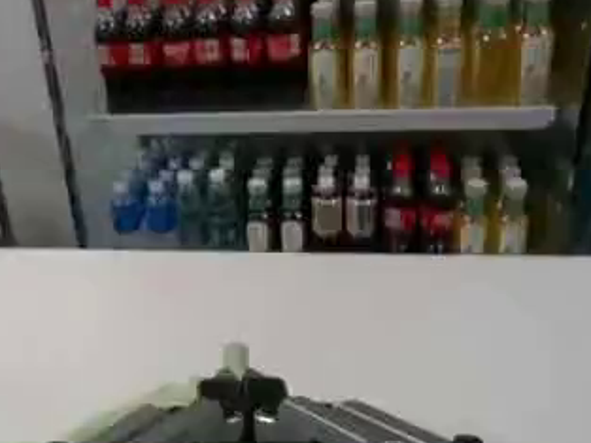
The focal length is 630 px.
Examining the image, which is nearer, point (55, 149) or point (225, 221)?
point (225, 221)

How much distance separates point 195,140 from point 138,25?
33.6cm

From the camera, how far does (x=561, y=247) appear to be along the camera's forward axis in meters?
1.20

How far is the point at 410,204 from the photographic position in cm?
127.0

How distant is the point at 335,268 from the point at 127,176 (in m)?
0.97

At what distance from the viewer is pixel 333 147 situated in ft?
4.76

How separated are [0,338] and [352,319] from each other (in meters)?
0.26

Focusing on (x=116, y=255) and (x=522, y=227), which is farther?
(x=522, y=227)

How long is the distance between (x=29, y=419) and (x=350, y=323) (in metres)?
0.22

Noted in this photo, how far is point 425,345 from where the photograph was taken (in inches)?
16.51

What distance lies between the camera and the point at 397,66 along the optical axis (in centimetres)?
118.4

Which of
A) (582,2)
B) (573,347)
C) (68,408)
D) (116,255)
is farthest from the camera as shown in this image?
(582,2)

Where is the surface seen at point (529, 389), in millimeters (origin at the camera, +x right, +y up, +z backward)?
(137, -99, -380)

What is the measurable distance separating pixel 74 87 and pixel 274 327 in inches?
64.12

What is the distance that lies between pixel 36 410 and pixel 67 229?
182.6 centimetres

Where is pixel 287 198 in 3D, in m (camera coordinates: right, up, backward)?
(-0.019, 0.046, -1.298)

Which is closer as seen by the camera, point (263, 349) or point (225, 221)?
point (263, 349)

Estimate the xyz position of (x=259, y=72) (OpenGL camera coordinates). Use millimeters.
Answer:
(-73, 289, -1235)

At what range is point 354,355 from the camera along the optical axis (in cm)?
41.1

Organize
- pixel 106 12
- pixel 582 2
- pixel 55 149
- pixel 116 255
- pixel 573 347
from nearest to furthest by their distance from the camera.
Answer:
1. pixel 573 347
2. pixel 116 255
3. pixel 582 2
4. pixel 106 12
5. pixel 55 149

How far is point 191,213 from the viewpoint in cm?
132.9

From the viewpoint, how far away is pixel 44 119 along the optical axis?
6.291 ft

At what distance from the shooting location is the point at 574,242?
1.18 meters
